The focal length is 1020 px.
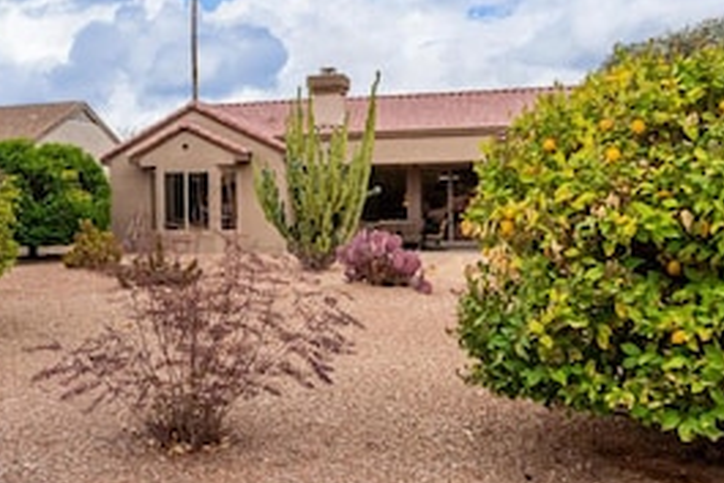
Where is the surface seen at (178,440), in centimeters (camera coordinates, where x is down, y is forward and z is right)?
(127, 645, -117)

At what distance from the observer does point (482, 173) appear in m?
6.43

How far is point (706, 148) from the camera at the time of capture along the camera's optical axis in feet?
18.0

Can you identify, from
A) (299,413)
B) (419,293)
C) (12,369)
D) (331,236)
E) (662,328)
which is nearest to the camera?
(662,328)

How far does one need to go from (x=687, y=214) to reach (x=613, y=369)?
92 cm

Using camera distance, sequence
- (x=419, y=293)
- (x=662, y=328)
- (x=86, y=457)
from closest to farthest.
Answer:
(x=662, y=328)
(x=86, y=457)
(x=419, y=293)

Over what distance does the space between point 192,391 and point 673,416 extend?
2.79m

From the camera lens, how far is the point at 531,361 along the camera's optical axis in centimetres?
579

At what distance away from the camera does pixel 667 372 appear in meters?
5.23

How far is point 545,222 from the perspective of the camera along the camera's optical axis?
18.4 feet

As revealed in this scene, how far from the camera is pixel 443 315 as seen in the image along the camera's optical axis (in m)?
13.1

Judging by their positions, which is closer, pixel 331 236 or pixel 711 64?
pixel 711 64

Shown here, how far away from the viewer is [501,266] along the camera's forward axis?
6.10 meters

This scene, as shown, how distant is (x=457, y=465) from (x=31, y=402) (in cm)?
344

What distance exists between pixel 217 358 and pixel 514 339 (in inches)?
75.5

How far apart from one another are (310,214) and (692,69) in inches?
502

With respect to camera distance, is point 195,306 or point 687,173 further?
point 195,306

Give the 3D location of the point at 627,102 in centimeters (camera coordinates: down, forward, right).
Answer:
(-78, 589, 145)

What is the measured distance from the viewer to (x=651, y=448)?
22.0 ft

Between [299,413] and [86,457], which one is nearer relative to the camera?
[86,457]

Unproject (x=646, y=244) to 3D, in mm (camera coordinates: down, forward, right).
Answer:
(6, 5578, 1458)

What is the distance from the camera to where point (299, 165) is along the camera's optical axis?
1872 centimetres

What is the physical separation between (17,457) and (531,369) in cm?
318
